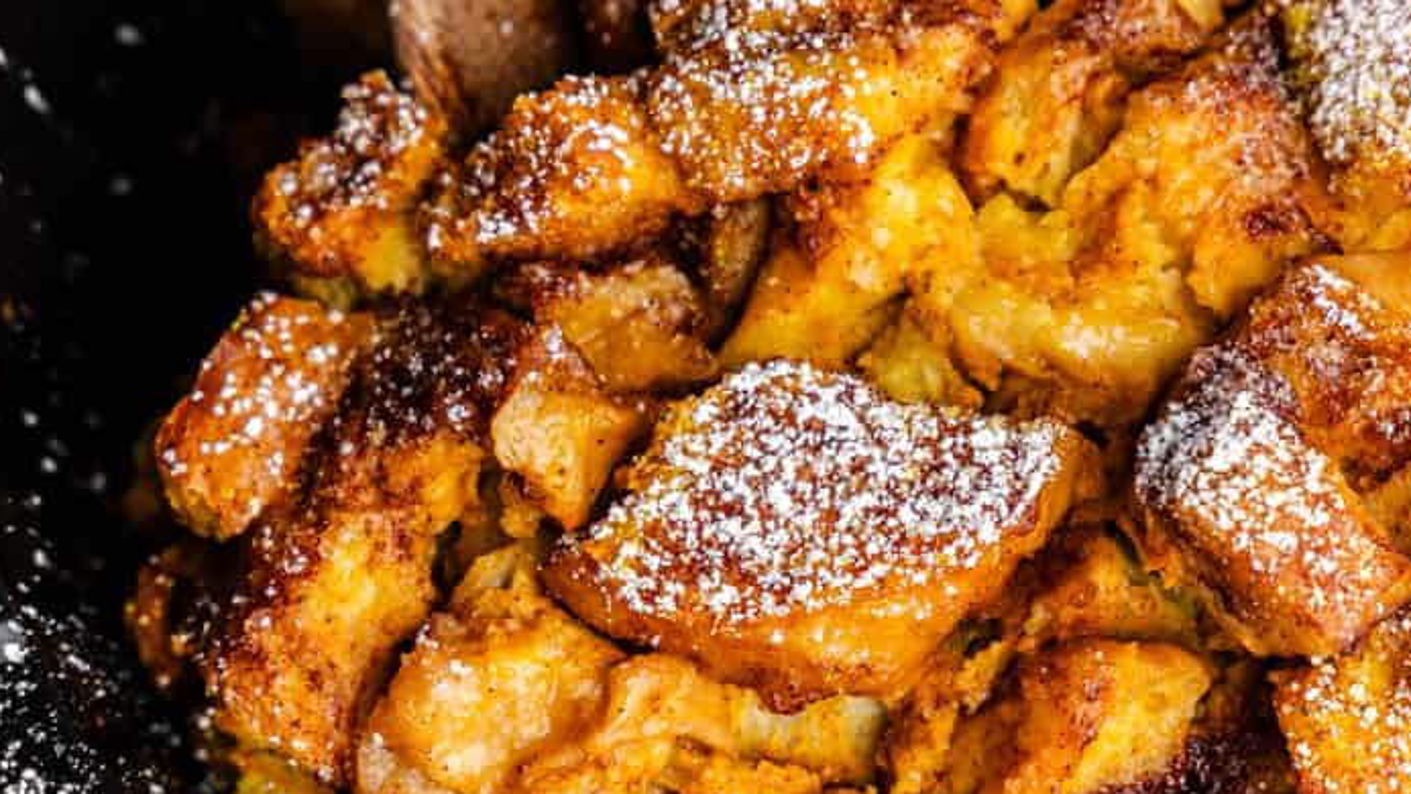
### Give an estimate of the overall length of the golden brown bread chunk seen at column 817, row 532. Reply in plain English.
At its longest, the golden brown bread chunk seen at column 817, row 532 measures roughly 5.6 cm.

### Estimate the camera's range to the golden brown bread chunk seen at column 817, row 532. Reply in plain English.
Measured from the camera, the golden brown bread chunk seen at column 817, row 532 is 39.2 cm away.

